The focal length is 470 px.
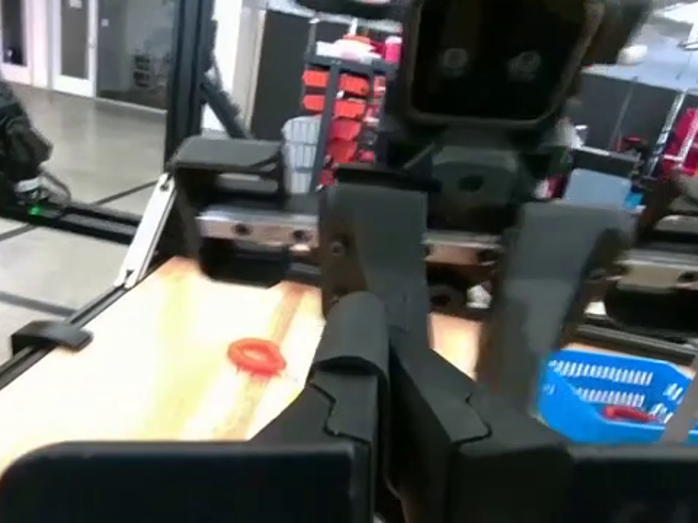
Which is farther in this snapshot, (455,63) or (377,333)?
(455,63)

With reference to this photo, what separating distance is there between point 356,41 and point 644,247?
8.299ft

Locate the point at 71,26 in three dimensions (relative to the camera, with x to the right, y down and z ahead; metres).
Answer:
(-2.688, -2.278, 4.424)

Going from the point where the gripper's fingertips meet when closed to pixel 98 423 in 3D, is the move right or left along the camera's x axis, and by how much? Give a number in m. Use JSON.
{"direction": "left", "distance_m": 0.184}

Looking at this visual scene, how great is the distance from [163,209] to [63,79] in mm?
5085

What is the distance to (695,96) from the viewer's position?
165.57 inches

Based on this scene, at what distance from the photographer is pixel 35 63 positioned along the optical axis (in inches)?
176.29

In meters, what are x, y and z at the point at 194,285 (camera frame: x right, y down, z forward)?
(-0.184, 0.028, 0.551)

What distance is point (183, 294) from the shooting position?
527mm

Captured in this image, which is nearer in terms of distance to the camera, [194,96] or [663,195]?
[663,195]

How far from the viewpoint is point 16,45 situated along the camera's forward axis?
14.494ft

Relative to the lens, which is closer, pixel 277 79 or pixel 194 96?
pixel 194 96

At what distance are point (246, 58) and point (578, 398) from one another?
164.21 inches

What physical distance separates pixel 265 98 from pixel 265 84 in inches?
4.07

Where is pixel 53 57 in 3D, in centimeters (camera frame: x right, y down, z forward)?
(-288.2, -198.9, 443.2)

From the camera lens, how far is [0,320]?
1.708 metres

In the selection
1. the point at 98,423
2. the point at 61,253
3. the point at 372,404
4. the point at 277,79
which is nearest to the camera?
the point at 372,404

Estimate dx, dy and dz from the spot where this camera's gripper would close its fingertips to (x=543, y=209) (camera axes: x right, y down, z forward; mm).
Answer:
(47, -33, 22)

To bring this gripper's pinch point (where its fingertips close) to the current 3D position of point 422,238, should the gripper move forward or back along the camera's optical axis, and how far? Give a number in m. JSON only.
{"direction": "forward", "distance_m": 0.022}

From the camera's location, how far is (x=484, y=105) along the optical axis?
147 millimetres

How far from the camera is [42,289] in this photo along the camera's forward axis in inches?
78.01

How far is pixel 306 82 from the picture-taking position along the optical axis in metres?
2.513

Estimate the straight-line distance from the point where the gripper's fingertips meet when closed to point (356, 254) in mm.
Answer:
31

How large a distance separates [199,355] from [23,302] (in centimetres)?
186.3

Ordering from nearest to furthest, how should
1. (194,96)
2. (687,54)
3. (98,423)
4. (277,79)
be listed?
(98,423)
(194,96)
(277,79)
(687,54)

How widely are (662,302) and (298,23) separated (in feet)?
13.137

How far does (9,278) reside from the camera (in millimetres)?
2012
